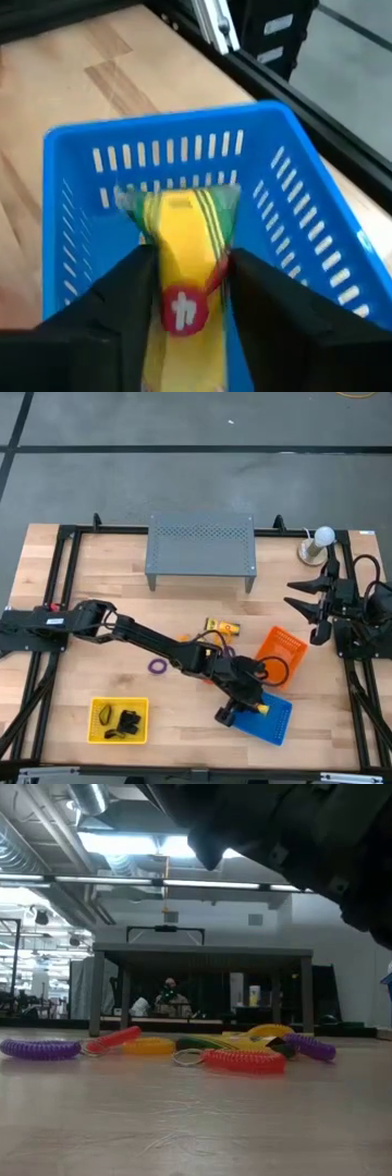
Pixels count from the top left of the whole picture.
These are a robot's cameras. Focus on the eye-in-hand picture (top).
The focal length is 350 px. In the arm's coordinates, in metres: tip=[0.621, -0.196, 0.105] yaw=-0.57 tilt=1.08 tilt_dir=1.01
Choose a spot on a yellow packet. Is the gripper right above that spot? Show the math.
Yellow packet: at (184, 235)
Going straight down, the gripper lands at: (188, 260)
Error right in the image ≈ -0.002 m
Error up in the image ≈ -0.004 m
Image right, in the arm's axes = (cos(yaw), sin(yaw)) = (cos(-0.57), sin(-0.57)) = (0.842, -0.540)
Image up, in the arm's axes = (-sin(yaw), cos(yaw)) = (0.540, 0.842)
Move = error right · image right + error up · image up = -0.002 · (0.842, -0.540) + (-0.004) · (0.540, 0.842) = (-0.004, -0.002) m
New position = tip + move = (0.621, -0.196) + (-0.004, -0.002) = (0.617, -0.198) m
Length of the move = √((-0.004)² + (-0.002)²) = 0.004 m
Lined up (within 0.02 m)? 0.004 < 0.02, so yes
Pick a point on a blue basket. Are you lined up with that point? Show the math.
Blue basket: at (316, 261)
Going straight down, the gripper lands at: (188, 260)
Error right in the image ≈ 0.054 m
Error up in the image ≈ 0.017 m
Image right, in the arm's axes = (cos(yaw), sin(yaw)) = (cos(-0.57), sin(-0.57)) = (0.842, -0.540)
Image up, in the arm's axes = (-sin(yaw), cos(yaw)) = (0.540, 0.842)
Move = error right · image right + error up · image up = 0.054 · (0.842, -0.540) + 0.017 · (0.540, 0.842) = (0.055, -0.015) m
New position = tip + move = (0.621, -0.196) + (0.055, -0.015) = (0.676, -0.211) m
Length of the move = √(0.055² + (-0.015)²) = 0.057 m
Lined up (within 0.02 m)? 0.057 ≥ 0.02, so no
